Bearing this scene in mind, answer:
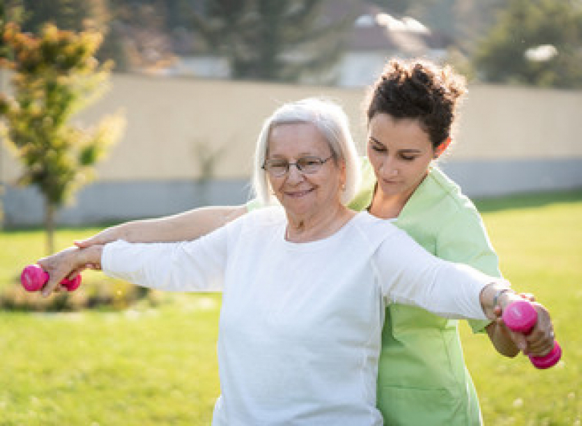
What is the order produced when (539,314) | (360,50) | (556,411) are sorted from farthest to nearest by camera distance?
(360,50), (556,411), (539,314)

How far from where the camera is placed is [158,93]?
818 inches

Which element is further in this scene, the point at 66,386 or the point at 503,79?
the point at 503,79

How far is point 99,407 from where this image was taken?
17.9 ft

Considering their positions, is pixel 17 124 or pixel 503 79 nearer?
pixel 17 124

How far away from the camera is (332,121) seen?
2732 millimetres

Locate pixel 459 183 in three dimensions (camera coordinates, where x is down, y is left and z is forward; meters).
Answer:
(-0.91, -5.10, 26.47)

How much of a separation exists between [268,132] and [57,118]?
296 inches

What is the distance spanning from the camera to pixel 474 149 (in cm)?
2695

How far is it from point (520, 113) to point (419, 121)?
26.6m

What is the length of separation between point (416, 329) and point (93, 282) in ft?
23.8

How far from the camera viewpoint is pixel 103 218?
1969 cm

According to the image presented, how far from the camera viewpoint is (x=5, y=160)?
18.4 m

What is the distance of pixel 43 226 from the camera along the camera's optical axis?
59.1 feet

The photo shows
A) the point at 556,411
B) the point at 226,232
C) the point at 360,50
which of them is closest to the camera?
the point at 226,232

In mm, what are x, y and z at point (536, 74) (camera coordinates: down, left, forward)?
(-4468, -7924, 28188)

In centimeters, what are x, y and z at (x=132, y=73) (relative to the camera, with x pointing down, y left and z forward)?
(-325, 371, 2041)

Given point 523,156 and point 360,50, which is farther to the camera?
point 523,156

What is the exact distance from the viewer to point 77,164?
33.6ft

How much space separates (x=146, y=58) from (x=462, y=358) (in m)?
19.2

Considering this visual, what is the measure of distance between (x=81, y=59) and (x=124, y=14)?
1226 cm

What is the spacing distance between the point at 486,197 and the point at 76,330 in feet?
67.1

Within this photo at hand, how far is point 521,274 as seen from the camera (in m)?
11.2
